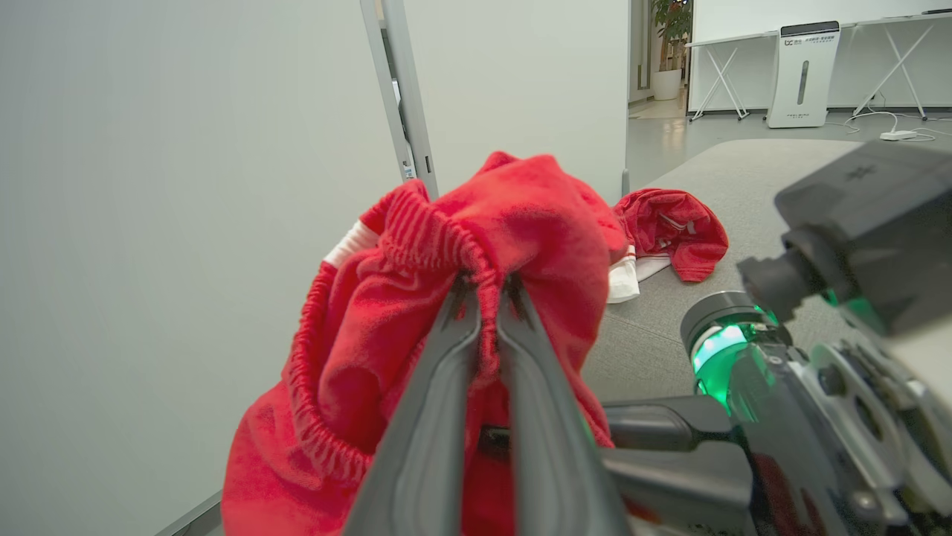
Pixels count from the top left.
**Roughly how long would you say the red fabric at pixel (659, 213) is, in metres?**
I'd guess 0.146 m.

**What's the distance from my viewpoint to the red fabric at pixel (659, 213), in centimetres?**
It's about 46.3 cm away.

